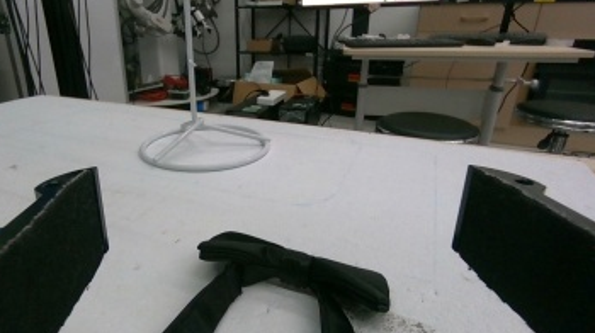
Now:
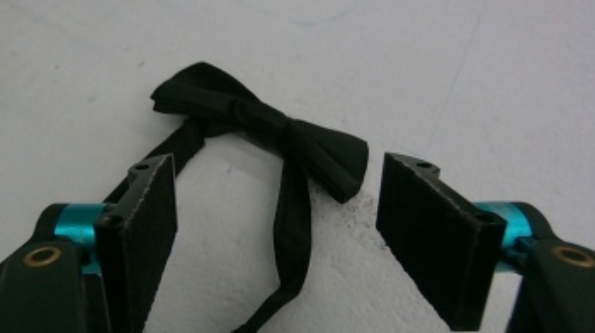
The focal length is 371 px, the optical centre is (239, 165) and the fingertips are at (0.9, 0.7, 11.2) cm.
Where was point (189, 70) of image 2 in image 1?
[222, 235]
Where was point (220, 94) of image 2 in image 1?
[253, 244]
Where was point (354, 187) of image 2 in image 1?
[386, 301]
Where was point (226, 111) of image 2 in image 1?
[260, 254]
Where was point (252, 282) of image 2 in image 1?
out of view
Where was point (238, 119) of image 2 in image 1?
[271, 261]
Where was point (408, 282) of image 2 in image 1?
out of view
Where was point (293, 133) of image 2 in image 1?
[319, 265]
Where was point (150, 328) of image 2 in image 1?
out of view
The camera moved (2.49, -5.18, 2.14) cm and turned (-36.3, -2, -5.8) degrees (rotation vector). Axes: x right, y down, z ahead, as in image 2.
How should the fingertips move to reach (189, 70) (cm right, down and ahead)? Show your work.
Same point in image 1: (222, 235)
Lens distortion: small
Without the rotation = (222, 235) rotated by (36.3, 2, 5.8) degrees = (240, -14)
Shift in y = -14 − 70 = -84 px
Pixels from centre = -14 − 165 = -179 px
Depth = (focal length × move down − pixels from centre × move ahead) / shift = (371 × (-5.18) − (-179) × 2.14) / (-84) = (-1921.78 − (-383.06)) / (-84) = -1538.72 / (-84) = 18.3 cm
Right of the camera = (x − centre x) × depth / focal length = (189 − 239) × 18.3 / 371 = -2.5 cm
Down from the camera = (y − centre y) × depth / focal length = (70 − 165) × 18.3 / 371 = -4.7 cm
Offset = (right, down, depth) − fingertips = (-2.5, -4.7, 18.3) − (0.9, 0.7, 11.2) = (-3.4, -5.4, 7.1) cm
Would closing now pinch that exact spot? no
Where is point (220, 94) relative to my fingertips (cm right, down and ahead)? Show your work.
Same point in image 1: (253, 244)
Lens distortion: small
Without the rotation = (253, 244) rotated by (36.3, 2, 5.8) degrees = (272, 0)
Shift in y = 0 − 94 = -94 px
Pixels from centre = 0 − 165 = -165 px
Depth = (focal length × move down − pixels from centre × move ahead) / shift = (371 × (-5.18) − (-165) × 2.14) / (-94) = (-1921.78 − (-353.1)) / (-94) = -1568.68 / (-94) = 16.7 cm
Right of the camera = (x − centre x) × depth / focal length = (220 − 239) × 16.7 / 371 = -0.9 cm
Down from the camera = (y − centre y) × depth / focal length = (94 − 165) × 16.7 / 371 = -3.2 cm
Offset = (right, down, depth) − fingertips = (-0.9, -3.2, 16.7) − (0.9, 0.7, 11.2) = (-1.8, -3.9, 5.5) cm
Would closing now pinch that exact spot? no
